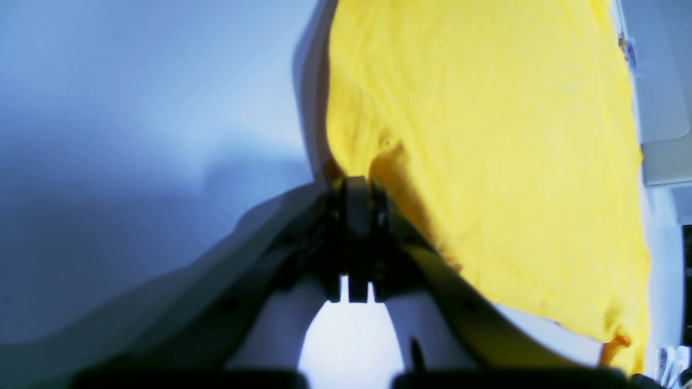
Range to the surface at (x=484, y=119)? Measure in meters. Number only. 0.198
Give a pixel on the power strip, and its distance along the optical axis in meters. not visible
Which of the surface at (x=77, y=133) and the yellow cloth at (x=486, y=135) is the camera farther from? yellow cloth at (x=486, y=135)
What's the depth to the surface at (x=442, y=286)? Measure in meters. Number only. 0.068
